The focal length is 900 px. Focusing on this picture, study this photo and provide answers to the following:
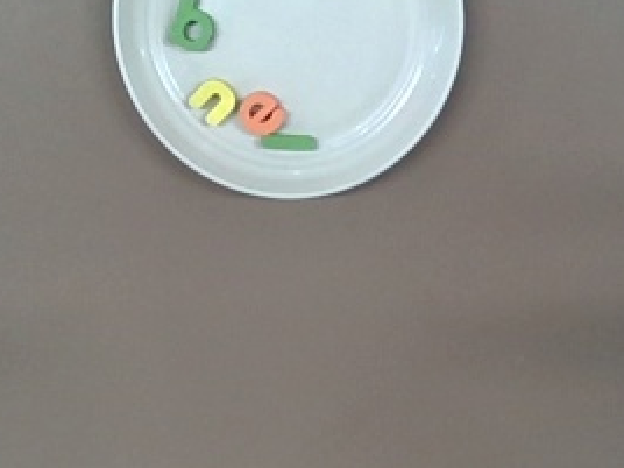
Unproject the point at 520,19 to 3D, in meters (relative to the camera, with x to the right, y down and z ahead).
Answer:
(0.123, -0.127, 0.530)

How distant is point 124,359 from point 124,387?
2.0cm

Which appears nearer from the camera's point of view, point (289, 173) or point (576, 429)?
point (289, 173)

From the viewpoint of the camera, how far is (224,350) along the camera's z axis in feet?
1.928

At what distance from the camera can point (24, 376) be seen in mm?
596

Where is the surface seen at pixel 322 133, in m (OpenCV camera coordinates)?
(0.007, -0.061, 0.547)

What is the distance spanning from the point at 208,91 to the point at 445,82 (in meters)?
0.140

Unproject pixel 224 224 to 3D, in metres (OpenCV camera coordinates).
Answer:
(-0.054, -0.006, 0.566)

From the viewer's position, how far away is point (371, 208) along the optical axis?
56.1cm

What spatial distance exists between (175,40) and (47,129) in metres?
0.098

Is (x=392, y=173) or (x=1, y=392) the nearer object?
(x=392, y=173)

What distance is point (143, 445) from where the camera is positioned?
60.7cm

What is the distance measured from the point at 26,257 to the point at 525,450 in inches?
13.79

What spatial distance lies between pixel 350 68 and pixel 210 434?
25.8 cm

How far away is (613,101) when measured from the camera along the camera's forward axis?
541mm

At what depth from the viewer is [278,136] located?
1.792 feet

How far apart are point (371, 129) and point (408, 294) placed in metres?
0.110

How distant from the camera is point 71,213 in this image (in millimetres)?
566

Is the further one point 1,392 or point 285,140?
point 1,392

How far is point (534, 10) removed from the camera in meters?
0.528

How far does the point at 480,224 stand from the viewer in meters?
0.563
